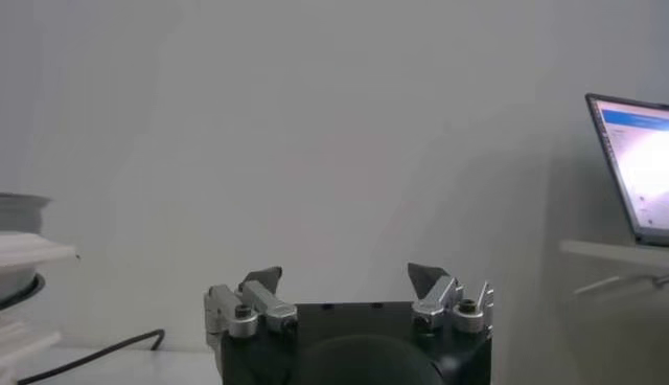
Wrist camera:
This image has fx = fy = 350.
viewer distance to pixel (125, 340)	490 millimeters
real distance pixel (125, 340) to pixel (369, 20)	620 millimeters
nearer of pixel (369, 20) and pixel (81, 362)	pixel (81, 362)
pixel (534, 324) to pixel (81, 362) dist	731 millimeters
